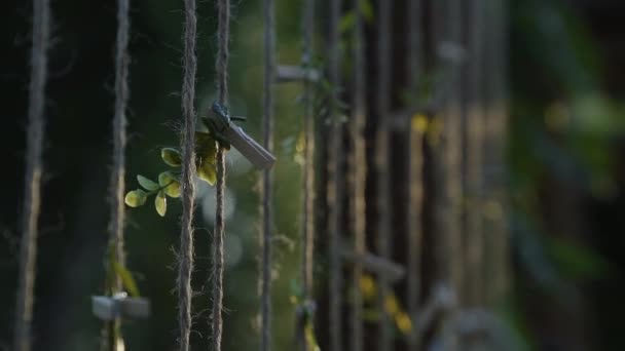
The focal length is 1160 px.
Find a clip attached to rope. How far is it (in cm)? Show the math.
Pixel: (237, 137)
Opposite edges: (209, 111), (270, 166)
Apparent size = √((270 - 209)² + (166 - 111)²) = 82 px
Physical size ≈ 6.5 cm
Distance = focal length × physical size / apparent size = 1160 × 6.5 / 82 = 92.0 cm
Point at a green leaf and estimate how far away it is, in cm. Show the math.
Pixel: (125, 278)
Opposite edges: (113, 261), (138, 296)
Apparent size = √((138 - 113)² + (296 - 261)²) = 43 px
Physical size ≈ 3.5 cm
Distance = focal length × physical size / apparent size = 1160 × 3.5 / 43 = 94.4 cm
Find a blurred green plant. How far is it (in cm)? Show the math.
Pixel: (174, 177)
Opposite edges: (131, 206), (221, 138)
Apparent size = √((221 - 131)² + (206 - 138)²) = 113 px
Physical size ≈ 8.9 cm
Distance = focal length × physical size / apparent size = 1160 × 8.9 / 113 = 91.4 cm
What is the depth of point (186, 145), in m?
0.877
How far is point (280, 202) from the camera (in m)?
1.131
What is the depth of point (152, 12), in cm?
103.4
